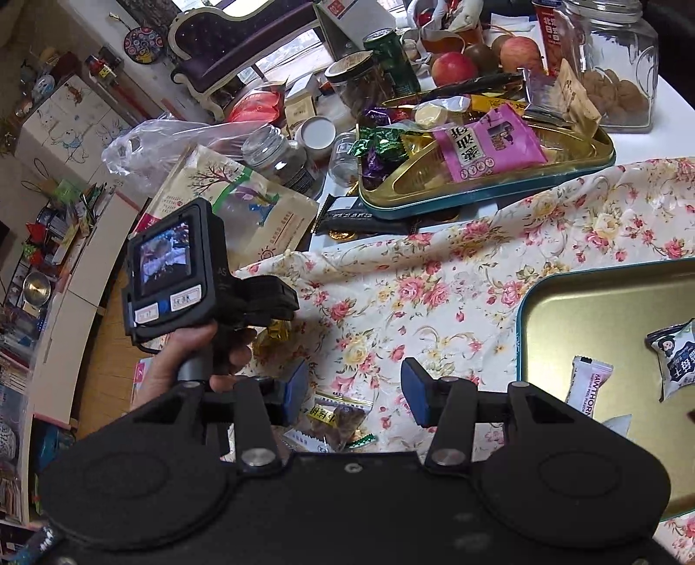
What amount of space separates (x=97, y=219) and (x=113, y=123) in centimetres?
85.5

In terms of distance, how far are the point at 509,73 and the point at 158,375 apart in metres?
0.474

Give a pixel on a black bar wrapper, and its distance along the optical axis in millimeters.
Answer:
(361, 215), 365 millimeters

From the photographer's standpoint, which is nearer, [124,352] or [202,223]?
[202,223]

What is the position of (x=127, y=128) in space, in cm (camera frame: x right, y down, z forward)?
(-175.6, -120.2, 181.0)

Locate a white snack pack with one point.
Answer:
(678, 357)

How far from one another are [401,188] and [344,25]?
343 millimetres

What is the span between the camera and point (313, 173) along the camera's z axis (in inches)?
18.00

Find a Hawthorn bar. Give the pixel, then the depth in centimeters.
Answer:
(589, 387), 19.1 centimeters

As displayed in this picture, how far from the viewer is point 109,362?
124.4 cm

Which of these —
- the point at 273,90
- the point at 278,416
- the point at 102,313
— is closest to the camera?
the point at 278,416

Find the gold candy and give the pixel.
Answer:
(276, 333)

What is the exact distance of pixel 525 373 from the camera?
0.762ft

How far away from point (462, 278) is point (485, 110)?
194mm

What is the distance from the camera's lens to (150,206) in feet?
1.280

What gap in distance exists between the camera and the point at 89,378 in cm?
130.3

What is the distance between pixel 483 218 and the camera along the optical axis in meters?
0.276

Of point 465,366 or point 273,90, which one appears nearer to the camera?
point 465,366

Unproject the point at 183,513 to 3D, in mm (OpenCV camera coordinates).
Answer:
(-27, 36, 37)

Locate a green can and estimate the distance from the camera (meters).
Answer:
(391, 57), 0.410 meters

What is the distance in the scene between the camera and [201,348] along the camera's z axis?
19.3cm

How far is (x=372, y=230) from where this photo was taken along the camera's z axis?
0.361 m

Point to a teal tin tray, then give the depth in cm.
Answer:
(578,313), 23.1 cm
